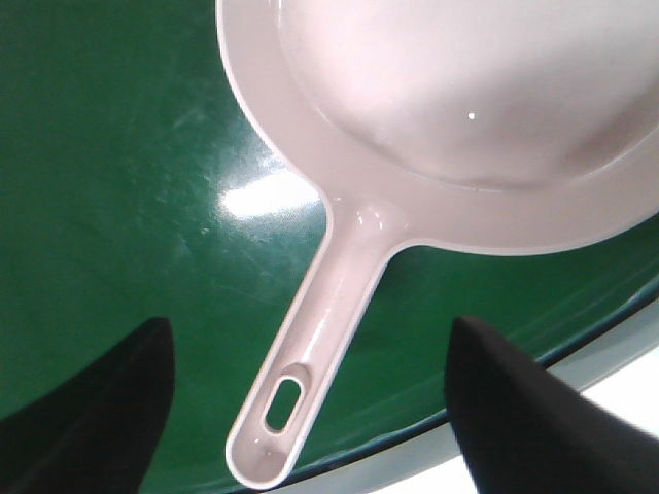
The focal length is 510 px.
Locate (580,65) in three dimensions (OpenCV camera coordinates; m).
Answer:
(0.124, -0.074, 0.240)

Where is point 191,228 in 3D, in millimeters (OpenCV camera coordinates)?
(-77, 3, 317)

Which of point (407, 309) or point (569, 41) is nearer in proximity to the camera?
point (569, 41)

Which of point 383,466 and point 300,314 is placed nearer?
point 300,314

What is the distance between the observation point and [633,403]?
0.709ft

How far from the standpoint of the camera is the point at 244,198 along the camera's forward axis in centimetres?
30.2

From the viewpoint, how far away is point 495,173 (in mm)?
259

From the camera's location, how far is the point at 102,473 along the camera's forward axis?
8.1cm

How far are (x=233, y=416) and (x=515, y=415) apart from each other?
290 millimetres

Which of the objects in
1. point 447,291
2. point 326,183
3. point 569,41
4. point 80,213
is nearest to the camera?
point 326,183

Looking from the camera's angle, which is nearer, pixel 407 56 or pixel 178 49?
pixel 407 56

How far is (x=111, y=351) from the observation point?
0.10 m

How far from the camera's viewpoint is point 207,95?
11.55 inches

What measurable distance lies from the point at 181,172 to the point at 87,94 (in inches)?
2.98

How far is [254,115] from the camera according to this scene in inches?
8.74

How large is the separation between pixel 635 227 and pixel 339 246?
0.15m

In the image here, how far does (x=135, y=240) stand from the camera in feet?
1.09

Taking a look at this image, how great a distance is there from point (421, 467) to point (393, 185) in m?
0.15

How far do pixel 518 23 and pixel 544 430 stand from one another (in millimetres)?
218

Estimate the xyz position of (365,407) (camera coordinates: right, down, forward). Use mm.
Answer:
(31, 112, 312)

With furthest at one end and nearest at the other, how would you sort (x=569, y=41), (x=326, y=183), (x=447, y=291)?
(x=447, y=291) → (x=569, y=41) → (x=326, y=183)

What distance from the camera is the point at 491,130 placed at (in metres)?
0.26

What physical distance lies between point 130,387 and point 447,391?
0.07 m
